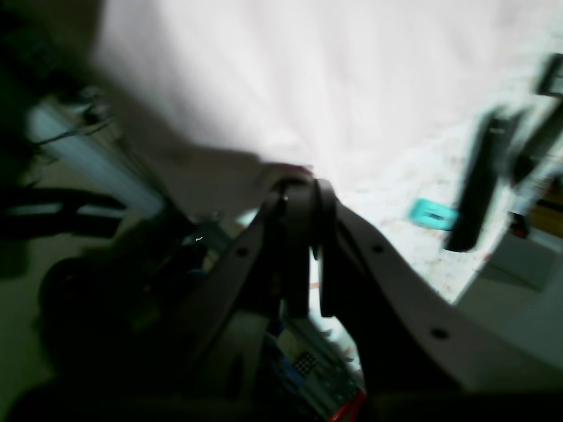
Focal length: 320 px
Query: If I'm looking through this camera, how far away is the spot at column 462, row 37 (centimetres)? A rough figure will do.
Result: Approximately 22 centimetres.
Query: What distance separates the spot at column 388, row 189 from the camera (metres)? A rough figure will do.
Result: 0.25 metres from the camera.
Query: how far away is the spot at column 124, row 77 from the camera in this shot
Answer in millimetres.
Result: Approximately 129 millimetres.
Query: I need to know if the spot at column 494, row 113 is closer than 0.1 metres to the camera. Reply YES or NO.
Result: NO.
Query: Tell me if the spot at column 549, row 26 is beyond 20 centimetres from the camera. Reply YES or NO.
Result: YES.
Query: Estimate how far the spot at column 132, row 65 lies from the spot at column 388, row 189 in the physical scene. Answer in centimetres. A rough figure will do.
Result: That's roughly 19 centimetres.
